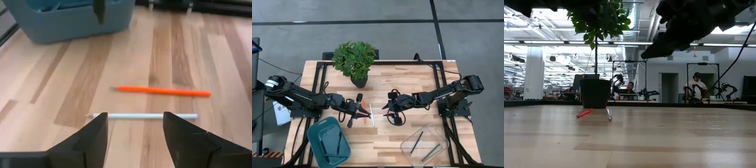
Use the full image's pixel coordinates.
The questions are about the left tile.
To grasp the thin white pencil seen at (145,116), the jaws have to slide right.
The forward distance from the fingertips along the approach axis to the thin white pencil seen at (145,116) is 125 millimeters.
